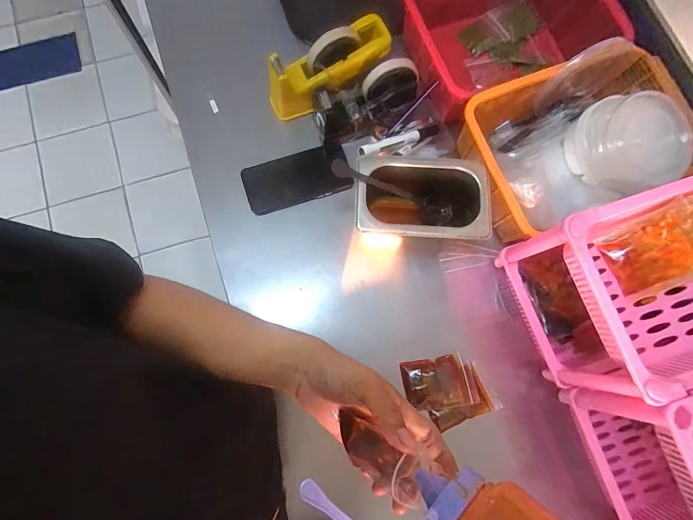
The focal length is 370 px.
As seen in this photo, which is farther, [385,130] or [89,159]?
[89,159]

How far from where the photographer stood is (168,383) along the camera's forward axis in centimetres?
44.6

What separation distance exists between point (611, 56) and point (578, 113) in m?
0.08

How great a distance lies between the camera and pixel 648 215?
447 mm

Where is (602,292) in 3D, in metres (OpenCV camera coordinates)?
(0.267, 0.034, 0.411)

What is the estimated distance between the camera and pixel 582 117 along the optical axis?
576mm

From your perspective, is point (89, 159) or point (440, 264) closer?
point (440, 264)

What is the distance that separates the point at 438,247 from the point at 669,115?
34.2cm

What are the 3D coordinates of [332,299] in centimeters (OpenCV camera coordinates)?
(-2.2, 6.0, 56.4)

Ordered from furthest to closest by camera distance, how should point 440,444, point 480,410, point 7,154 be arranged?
point 7,154 > point 480,410 > point 440,444

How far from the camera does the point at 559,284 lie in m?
0.55

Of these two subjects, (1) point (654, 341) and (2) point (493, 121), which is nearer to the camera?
(1) point (654, 341)

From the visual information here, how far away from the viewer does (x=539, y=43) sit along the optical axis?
26.78 inches

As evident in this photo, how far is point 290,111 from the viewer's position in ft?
1.99

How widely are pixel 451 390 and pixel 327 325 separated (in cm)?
19.6

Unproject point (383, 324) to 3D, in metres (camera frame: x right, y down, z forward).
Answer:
(0.053, 0.095, 0.561)

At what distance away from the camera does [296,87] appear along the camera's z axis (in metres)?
0.56

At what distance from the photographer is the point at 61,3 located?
1.56 meters

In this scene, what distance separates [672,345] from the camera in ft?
1.47

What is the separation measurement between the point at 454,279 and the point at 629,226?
0.22 m

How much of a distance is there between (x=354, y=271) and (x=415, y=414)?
0.27m

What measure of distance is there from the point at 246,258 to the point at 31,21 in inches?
78.26

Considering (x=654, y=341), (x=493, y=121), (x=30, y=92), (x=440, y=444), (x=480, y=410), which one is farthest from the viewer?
(x=30, y=92)
